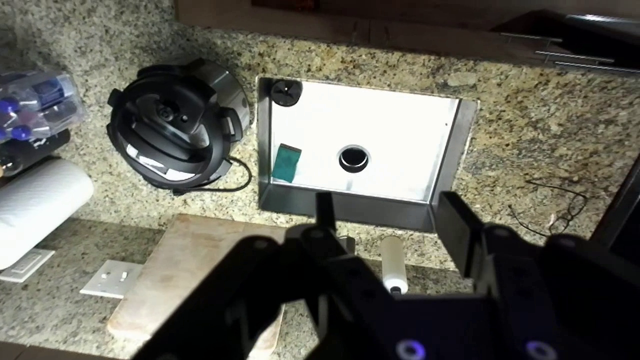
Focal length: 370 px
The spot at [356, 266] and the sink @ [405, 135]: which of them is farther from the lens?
the sink @ [405, 135]
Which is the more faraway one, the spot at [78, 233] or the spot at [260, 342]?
the spot at [78, 233]
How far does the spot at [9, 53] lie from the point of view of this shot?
0.913 m
